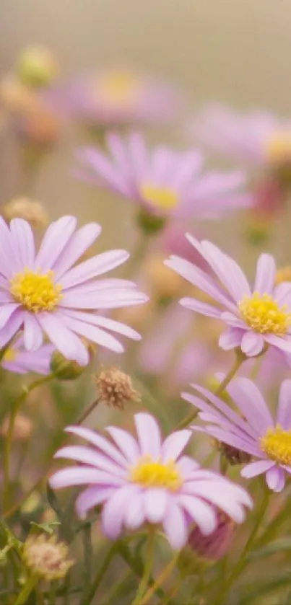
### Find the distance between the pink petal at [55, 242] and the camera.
It's roughly 19cm from the lens.

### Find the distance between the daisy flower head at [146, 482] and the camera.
Depth: 16cm.

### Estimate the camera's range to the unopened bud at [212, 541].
The unopened bud at [212, 541] sits about 17cm away.

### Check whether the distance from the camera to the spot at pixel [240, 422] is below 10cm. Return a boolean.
false

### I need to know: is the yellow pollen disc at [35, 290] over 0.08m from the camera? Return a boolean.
true

